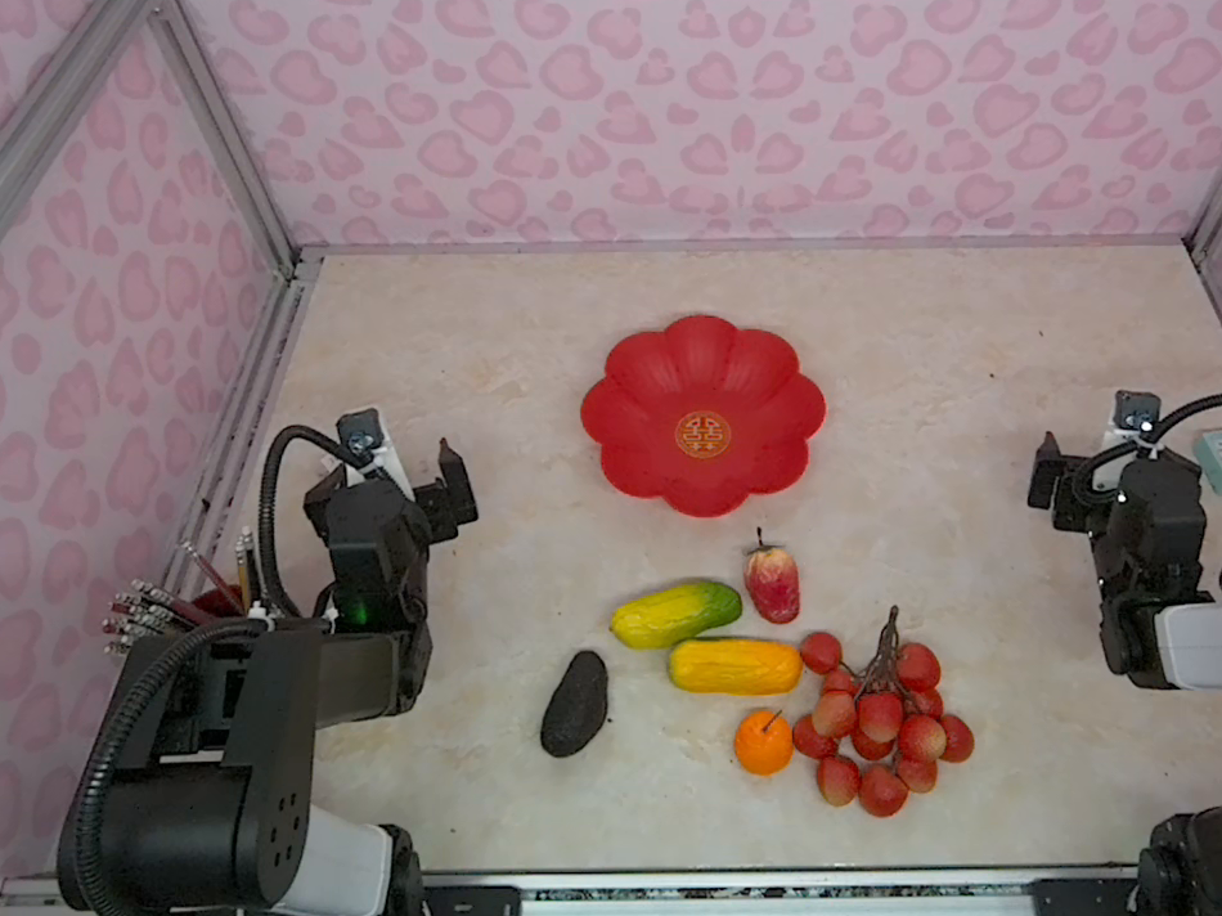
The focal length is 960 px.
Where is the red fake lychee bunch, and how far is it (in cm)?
(877, 735), 79.7 cm
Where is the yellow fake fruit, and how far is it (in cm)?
(700, 668), 85.2 cm
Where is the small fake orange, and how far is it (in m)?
(764, 742), 0.810 m
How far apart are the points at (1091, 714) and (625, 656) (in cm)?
42.1
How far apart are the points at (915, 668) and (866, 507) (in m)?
0.204
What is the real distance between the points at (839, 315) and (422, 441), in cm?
50.5
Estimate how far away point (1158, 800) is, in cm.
81.7
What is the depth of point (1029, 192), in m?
1.214
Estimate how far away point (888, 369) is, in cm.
110.5
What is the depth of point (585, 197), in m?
1.210
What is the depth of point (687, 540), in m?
0.974
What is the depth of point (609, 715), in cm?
85.5
